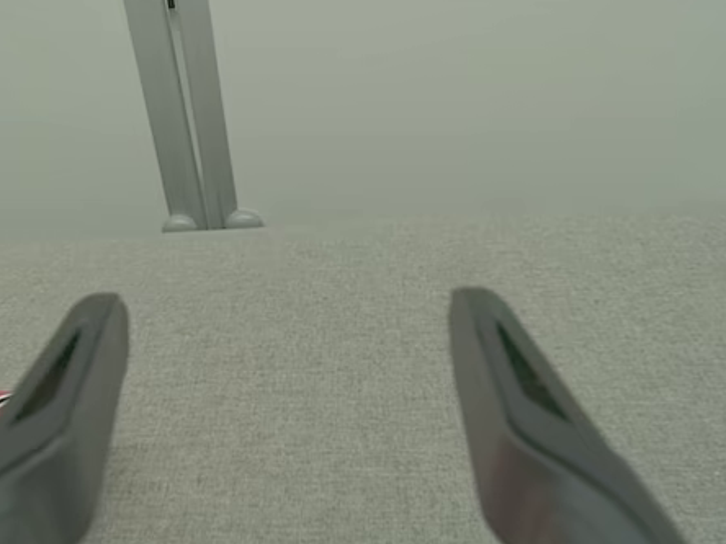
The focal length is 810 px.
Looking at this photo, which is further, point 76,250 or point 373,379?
point 76,250

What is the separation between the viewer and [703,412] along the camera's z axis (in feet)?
1.128

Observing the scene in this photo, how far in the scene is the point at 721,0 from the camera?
0.733 meters

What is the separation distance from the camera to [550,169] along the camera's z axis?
81.2 cm

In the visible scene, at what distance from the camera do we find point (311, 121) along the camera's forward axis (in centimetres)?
78.7

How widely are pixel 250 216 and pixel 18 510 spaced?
774 mm

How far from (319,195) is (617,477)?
2.479 ft

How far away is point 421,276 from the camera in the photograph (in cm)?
44.9

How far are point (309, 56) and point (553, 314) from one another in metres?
0.435

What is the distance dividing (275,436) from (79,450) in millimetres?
259

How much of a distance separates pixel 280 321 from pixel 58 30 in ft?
1.580

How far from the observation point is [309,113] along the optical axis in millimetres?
782

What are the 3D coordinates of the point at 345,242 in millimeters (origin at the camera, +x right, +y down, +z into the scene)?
(-10, -18, 496)

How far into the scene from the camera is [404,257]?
474 mm

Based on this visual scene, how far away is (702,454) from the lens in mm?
323

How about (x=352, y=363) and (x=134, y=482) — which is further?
(x=352, y=363)

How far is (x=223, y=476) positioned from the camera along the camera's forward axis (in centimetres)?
32.0

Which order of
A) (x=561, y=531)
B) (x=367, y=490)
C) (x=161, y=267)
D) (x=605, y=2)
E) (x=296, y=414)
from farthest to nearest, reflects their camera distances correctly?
1. (x=605, y=2)
2. (x=161, y=267)
3. (x=296, y=414)
4. (x=367, y=490)
5. (x=561, y=531)

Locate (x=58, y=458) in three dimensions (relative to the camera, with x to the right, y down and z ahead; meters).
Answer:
(-0.031, 0.019, 0.080)

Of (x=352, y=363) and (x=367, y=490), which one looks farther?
(x=352, y=363)

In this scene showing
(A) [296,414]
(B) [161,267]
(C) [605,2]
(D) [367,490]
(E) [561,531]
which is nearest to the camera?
(E) [561,531]

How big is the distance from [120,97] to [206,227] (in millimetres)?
163

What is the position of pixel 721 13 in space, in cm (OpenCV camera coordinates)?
(31.0, -22.5, 73.9)
